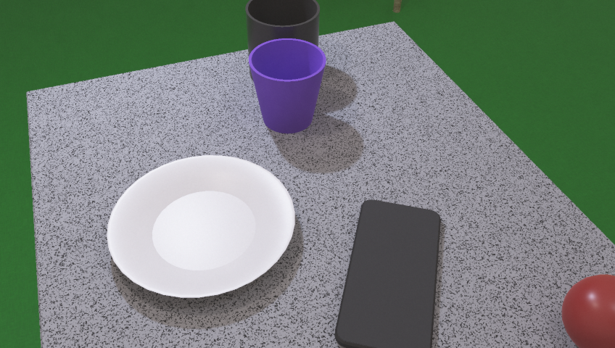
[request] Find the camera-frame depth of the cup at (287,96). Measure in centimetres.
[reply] The depth is 57.0 cm.
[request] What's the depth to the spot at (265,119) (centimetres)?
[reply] The depth is 61.6 cm.
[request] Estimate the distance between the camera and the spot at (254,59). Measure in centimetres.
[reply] 59.4 cm or so.
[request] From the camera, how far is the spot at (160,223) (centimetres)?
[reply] It's about 51.6 cm away.
